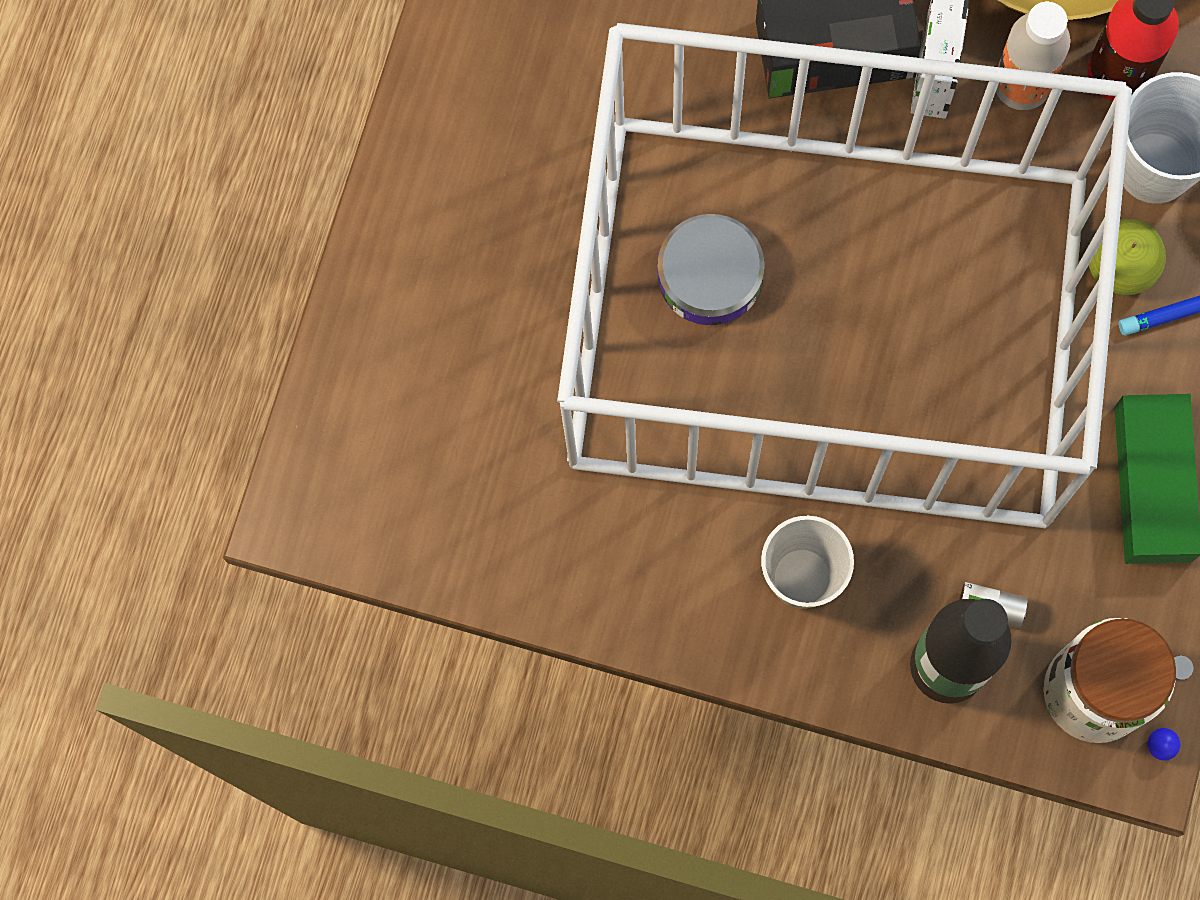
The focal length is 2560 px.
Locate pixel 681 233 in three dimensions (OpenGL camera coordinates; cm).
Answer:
(6.5, 17.2, -203.9)

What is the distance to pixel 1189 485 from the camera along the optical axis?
1984 mm

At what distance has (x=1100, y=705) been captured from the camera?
1.857m

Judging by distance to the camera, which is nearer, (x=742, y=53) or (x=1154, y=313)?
(x=742, y=53)

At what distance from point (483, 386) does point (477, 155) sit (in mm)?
195

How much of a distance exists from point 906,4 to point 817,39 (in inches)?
3.03

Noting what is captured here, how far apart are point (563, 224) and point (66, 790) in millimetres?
1127

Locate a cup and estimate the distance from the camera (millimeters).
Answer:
[1163,138], 2081 millimeters

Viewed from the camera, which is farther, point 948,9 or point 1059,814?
point 1059,814

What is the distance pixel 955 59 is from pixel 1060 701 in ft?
1.670

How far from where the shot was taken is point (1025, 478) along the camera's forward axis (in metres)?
2.026

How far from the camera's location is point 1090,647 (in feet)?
6.122

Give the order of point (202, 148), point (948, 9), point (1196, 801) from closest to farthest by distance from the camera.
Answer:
point (948, 9) → point (1196, 801) → point (202, 148)

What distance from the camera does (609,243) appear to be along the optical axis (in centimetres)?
206.5

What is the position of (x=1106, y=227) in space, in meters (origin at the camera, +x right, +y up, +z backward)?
(0.365, 0.160, -1.847)

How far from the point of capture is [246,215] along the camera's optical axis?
3015 mm

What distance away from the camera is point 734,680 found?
199.6 centimetres

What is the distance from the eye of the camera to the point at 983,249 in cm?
206.8
